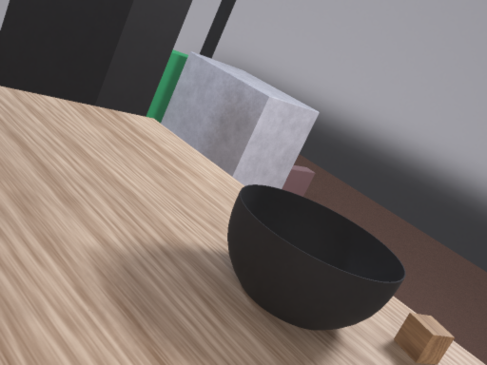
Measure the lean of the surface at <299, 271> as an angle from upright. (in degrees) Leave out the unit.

4

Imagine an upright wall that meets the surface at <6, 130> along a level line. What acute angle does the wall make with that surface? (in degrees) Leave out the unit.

90

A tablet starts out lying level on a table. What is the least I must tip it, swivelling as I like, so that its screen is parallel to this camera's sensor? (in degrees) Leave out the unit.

75

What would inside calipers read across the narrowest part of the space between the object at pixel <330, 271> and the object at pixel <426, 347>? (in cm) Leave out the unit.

3.4

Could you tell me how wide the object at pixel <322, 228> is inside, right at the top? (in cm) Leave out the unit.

14.8

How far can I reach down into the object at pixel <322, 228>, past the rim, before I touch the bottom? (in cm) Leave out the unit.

6.5

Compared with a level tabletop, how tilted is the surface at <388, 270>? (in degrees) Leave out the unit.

86

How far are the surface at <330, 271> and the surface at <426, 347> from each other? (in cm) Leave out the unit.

14.1

